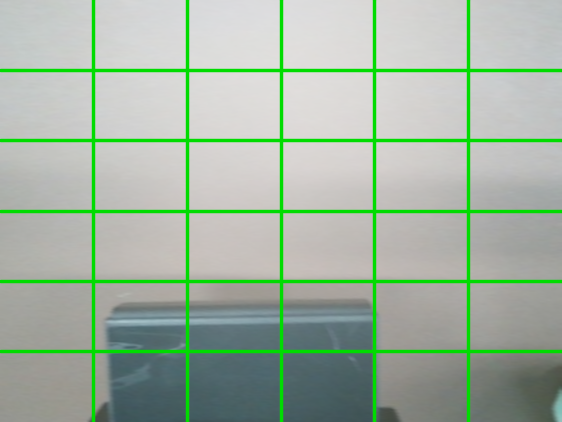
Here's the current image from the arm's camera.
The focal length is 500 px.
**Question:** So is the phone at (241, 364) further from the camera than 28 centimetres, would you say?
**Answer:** no

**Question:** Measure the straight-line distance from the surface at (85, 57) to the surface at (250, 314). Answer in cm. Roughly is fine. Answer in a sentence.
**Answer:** distance from the surface at (85, 57) to the surface at (250, 314) is roughly 12 centimetres

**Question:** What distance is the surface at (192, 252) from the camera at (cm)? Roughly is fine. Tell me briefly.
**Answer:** The surface at (192, 252) is at a depth of 20 centimetres.

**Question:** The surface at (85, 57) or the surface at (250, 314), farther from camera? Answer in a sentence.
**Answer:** As for the surface at (85, 57) and the surface at (250, 314), the farther away is the surface at (85, 57).

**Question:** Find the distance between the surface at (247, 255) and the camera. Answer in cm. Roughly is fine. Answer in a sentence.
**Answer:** The z-distance from the camera to the surface at (247, 255) is 20 centimetres.

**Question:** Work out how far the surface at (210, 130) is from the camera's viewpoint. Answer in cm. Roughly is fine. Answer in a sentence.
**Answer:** The camera sees the surface at (210, 130) at a depth of 19 centimetres.

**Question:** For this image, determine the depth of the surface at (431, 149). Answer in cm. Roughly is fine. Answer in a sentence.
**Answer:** The image puts the surface at (431, 149) at a depth of 19 centimetres.

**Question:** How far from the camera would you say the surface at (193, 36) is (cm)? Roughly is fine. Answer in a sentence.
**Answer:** Along the camera's viewing axis, the surface at (193, 36) is 18 centimetres out.

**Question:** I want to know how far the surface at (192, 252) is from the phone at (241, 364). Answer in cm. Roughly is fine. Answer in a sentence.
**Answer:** Taking depth into account, the surface at (192, 252) and the phone at (241, 364) are 8 centimetres apart.

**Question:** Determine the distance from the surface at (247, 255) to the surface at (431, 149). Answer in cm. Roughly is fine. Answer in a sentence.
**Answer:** The Euclidean distance from the surface at (247, 255) to the surface at (431, 149) measures 8 centimetres.

